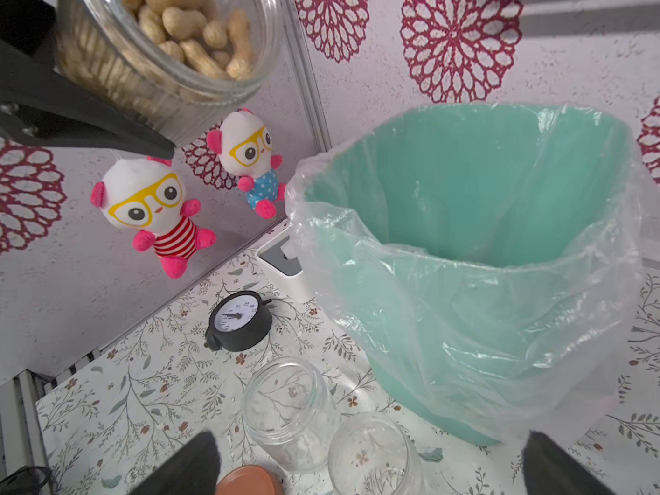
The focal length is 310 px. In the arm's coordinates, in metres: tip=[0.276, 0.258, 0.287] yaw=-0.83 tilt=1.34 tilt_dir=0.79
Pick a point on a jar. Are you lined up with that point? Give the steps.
Jar: pixel (109, 59)
Spot straight below the gripper: below the image
Error right in the image: about -0.100 m
Error up in the image: about 0.122 m
Image right, in the arm's axes = (cos(yaw), sin(yaw)) = (cos(-0.83), sin(-0.83)) = (0.675, -0.738)
Image up, in the arm's axes = (-sin(yaw), cos(yaw)) = (0.738, 0.675)
Move = error right * image right + error up * image up = -0.100 * (0.675, -0.738) + 0.122 * (0.738, 0.675) = (0.023, 0.156) m
Goal = tip + move = (0.276, 0.258) + (0.023, 0.156) = (0.299, 0.414) m
Length of the move = sqrt(0.023^2 + 0.156^2) = 0.158 m
Lined up (within 0.02 m)? 0.158 >= 0.02, so no
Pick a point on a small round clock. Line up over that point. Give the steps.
Small round clock: pixel (240, 321)
Spot straight below the gripper: below the image
Error right in the image: about -0.260 m
Error up in the image: about 0.286 m
Image right, in the arm's axes = (cos(yaw), sin(yaw)) = (cos(-0.83), sin(-0.83)) = (0.675, -0.738)
Image up, in the arm's axes = (-sin(yaw), cos(yaw)) = (0.738, 0.675)
Move = error right * image right + error up * image up = -0.260 * (0.675, -0.738) + 0.286 * (0.738, 0.675) = (0.036, 0.385) m
Goal = tip + move = (0.276, 0.258) + (0.036, 0.385) = (0.312, 0.643) m
Length of the move = sqrt(0.036^2 + 0.385^2) = 0.387 m
Lined up before the move (within 0.02 m)? 0.387 >= 0.02, so no
